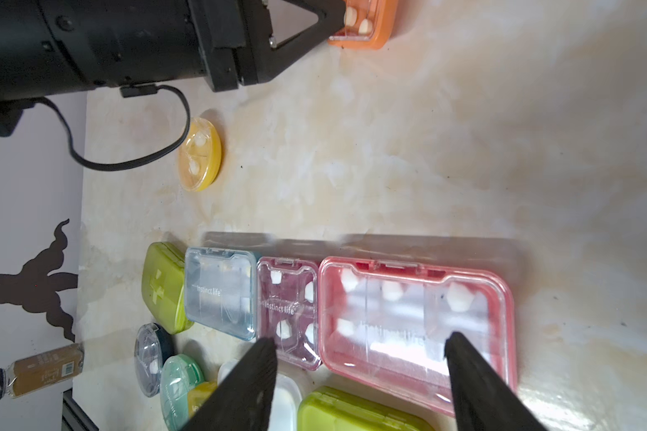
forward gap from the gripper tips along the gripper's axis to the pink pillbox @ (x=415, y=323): 49 mm
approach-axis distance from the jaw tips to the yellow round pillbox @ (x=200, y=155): 227 mm
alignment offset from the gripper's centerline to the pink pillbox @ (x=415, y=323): right: 29 mm and down: 43 mm
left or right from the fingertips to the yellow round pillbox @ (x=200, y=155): left
